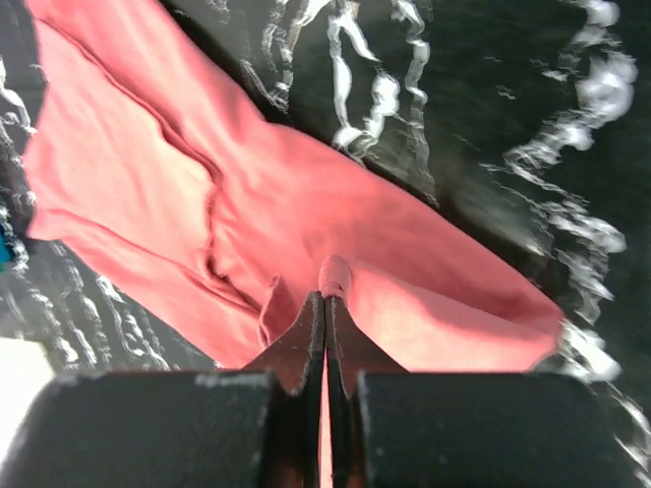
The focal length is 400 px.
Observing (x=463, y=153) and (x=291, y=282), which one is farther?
(x=291, y=282)

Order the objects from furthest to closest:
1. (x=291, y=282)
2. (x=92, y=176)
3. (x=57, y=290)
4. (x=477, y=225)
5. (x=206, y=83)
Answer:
(x=57, y=290) > (x=92, y=176) > (x=291, y=282) > (x=206, y=83) > (x=477, y=225)

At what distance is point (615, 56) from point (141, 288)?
1.303ft

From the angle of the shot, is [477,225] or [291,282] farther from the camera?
[291,282]

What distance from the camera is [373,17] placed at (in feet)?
0.70

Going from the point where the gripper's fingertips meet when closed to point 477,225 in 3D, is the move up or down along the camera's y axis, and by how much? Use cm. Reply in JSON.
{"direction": "up", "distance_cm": 3.3}

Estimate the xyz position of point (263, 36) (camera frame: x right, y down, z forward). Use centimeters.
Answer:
(-4.1, -13.2, 24.6)

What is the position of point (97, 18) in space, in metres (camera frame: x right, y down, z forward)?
(-0.166, -0.164, 0.282)

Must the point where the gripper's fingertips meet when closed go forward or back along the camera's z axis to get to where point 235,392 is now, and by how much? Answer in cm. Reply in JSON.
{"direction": "back", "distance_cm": 11.6}

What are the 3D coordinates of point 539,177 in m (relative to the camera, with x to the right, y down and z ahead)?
(0.111, -0.038, 0.209)

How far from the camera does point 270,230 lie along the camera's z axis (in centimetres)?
29.2

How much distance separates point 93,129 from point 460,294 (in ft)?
1.03

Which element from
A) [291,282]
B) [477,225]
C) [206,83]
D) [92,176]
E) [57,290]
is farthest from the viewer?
[57,290]

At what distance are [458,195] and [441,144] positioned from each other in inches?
1.21

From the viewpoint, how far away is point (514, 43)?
19.1cm

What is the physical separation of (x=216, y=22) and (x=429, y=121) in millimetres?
154

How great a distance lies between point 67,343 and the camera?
541mm

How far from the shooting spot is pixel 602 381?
237 mm

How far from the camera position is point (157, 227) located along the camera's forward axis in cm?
34.3

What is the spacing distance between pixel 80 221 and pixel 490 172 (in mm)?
373

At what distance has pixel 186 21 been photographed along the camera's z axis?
0.871ft

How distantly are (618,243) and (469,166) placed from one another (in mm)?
86

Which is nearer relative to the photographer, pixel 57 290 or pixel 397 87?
pixel 397 87

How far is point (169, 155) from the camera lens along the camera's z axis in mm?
294

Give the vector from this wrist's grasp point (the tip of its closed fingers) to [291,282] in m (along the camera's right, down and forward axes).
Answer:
(-0.027, 0.006, 0.150)

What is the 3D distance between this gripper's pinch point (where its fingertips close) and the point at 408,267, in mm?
111

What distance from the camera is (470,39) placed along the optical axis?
7.82 inches
